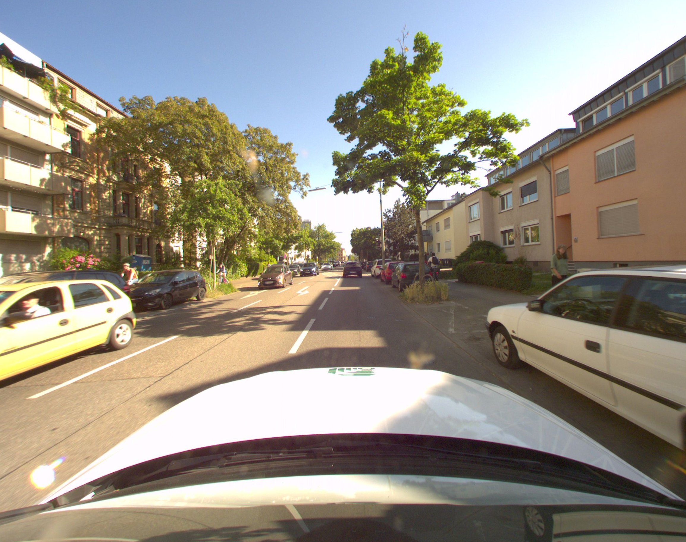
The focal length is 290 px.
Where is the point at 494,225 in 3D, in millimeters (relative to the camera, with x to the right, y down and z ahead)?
(14186, -4182, 26555)

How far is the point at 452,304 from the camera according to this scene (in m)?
9.41

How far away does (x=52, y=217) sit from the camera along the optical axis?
19099mm

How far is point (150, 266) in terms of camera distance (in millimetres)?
23554

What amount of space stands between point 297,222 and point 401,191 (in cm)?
2005

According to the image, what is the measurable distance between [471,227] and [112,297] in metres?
30.1

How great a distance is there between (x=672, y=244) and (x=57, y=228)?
31.9m

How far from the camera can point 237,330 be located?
6727 mm

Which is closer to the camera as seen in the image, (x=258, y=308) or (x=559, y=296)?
(x=559, y=296)

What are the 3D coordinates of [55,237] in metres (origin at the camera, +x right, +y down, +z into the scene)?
(-18.63, -2.15, 18.97)

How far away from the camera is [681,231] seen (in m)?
11.5

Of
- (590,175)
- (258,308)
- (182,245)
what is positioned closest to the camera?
(258,308)

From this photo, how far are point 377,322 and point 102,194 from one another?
26.0 m

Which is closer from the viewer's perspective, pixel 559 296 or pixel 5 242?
pixel 559 296

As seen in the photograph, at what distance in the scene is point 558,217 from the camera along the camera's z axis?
18.5 meters

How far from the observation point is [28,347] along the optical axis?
160 inches

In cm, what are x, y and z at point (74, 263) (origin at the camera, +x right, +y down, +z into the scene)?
(-1648, -47, 1801)

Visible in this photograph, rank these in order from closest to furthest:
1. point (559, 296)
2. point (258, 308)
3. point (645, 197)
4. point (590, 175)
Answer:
point (559, 296) < point (258, 308) < point (645, 197) < point (590, 175)

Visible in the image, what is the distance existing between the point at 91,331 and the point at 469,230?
102ft

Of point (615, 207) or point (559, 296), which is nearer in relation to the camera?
point (559, 296)

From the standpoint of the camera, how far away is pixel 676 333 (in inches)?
74.3

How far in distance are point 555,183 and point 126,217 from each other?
31.9m

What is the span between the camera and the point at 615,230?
48.2 feet
